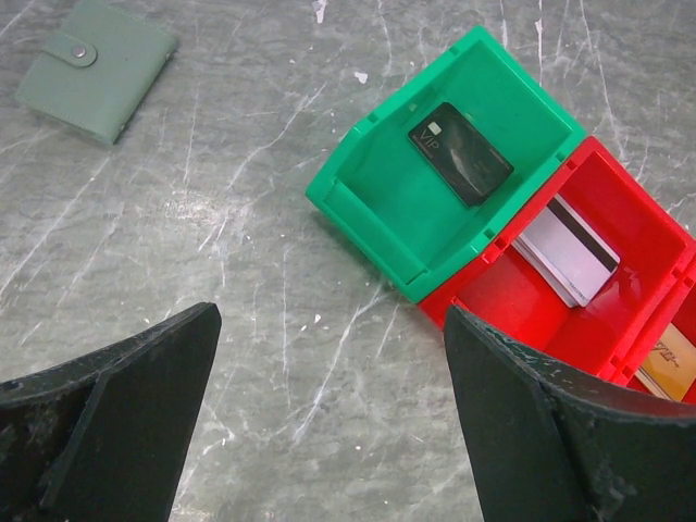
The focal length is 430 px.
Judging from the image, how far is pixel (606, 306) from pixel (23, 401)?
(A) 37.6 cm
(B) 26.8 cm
(A)
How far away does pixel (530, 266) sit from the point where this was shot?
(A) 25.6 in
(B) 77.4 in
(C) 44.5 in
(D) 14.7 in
(D)
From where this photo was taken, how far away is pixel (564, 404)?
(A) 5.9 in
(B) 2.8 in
(B)
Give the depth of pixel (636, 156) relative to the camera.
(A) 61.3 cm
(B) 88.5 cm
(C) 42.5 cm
(C)
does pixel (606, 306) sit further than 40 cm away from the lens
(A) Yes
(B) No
(B)
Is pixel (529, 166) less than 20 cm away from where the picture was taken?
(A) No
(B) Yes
(A)
